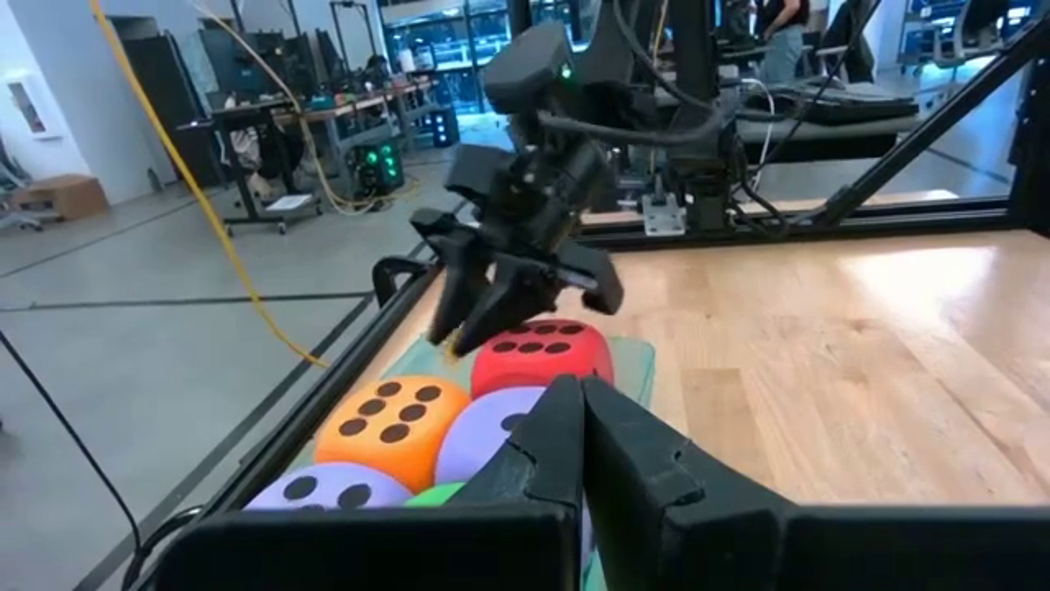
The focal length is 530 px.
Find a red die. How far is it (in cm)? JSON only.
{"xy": [542, 355], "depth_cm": 33.3}
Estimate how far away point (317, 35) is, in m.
4.46
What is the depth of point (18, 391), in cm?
231.7
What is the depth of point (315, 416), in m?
0.44
